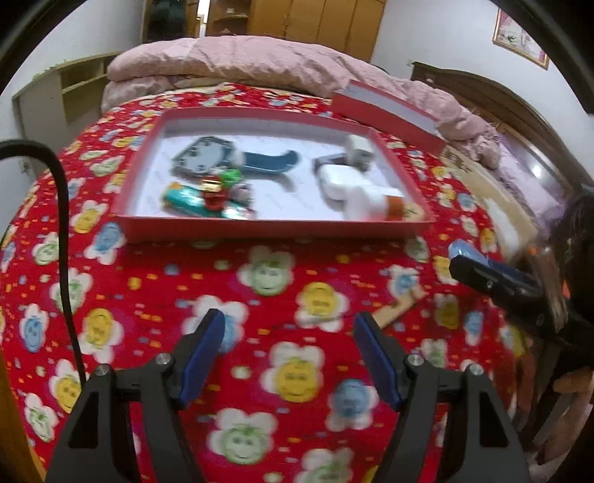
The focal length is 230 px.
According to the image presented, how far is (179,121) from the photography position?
0.22 meters

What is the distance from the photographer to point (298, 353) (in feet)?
0.44

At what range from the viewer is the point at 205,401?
0.353 ft

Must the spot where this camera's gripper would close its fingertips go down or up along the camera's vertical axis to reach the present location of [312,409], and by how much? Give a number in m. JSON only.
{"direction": "down", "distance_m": 0.061}

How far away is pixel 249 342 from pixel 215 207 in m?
0.10

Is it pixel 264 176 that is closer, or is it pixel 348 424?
pixel 348 424

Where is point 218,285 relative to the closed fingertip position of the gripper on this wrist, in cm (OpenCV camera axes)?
(-4.7, -1.3, 1.9)

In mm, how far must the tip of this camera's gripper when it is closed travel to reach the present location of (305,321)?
24

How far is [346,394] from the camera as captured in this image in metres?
0.12

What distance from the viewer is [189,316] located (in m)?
0.13

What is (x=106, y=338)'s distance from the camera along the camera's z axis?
0.359 ft

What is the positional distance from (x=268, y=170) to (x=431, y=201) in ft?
0.74

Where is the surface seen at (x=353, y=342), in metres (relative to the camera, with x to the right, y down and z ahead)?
(0.046, 0.062, 0.147)

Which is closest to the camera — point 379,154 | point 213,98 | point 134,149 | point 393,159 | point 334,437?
point 334,437

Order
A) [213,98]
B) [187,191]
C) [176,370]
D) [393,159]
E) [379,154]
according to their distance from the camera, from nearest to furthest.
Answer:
[176,370] < [187,191] < [393,159] < [379,154] < [213,98]

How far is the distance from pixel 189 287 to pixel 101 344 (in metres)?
0.08

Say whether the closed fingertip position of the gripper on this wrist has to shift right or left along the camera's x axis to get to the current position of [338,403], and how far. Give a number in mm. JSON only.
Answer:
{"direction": "right", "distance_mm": 33}

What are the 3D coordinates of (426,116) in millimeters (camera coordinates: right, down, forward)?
(387, -381, 460)

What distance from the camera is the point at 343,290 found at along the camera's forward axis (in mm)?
168

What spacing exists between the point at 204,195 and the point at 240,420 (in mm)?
154

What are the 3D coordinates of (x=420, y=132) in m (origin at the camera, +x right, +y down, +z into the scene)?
(0.291, -0.265, 0.383)

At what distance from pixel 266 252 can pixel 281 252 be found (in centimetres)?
1.1

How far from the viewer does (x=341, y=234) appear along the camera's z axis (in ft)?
0.59

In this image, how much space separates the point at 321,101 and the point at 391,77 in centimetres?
47.4

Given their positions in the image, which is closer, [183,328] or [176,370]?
[176,370]

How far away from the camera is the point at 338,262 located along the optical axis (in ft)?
0.59

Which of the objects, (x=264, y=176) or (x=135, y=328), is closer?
(x=135, y=328)
